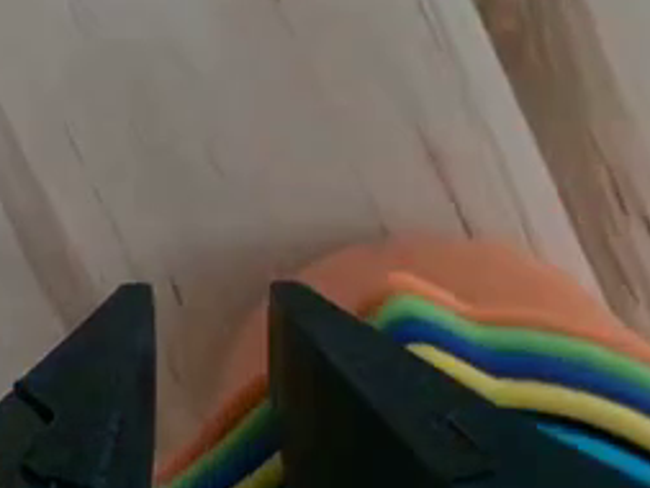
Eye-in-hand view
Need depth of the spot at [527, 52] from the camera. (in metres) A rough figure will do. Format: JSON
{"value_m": 0.16}
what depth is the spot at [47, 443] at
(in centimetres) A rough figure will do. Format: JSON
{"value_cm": 6}
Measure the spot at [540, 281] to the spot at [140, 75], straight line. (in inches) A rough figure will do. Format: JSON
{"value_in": 3}
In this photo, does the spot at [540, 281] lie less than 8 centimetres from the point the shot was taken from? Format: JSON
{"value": false}
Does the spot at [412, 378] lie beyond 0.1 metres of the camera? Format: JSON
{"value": false}
